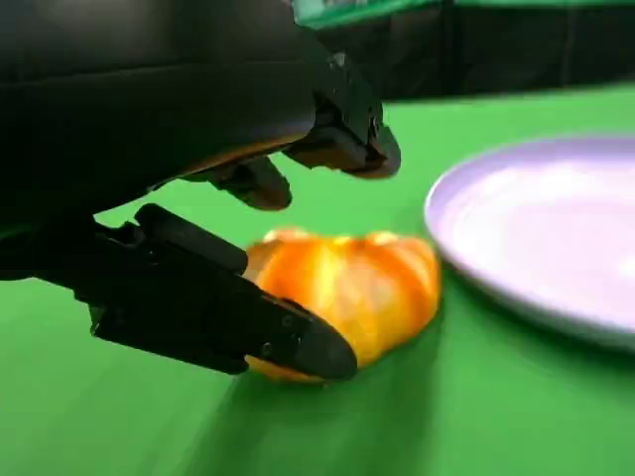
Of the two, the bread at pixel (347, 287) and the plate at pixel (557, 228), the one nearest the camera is the bread.
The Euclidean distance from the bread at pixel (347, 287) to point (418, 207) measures 15.6 centimetres.
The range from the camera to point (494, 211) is 25.0 centimetres.
